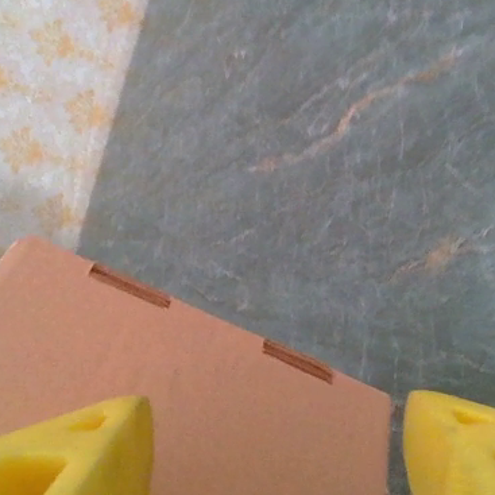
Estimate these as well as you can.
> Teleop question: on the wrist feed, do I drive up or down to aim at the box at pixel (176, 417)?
down
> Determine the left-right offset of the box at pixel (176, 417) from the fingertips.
left by 2 centimetres
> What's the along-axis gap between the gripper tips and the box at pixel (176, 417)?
~1 centimetre
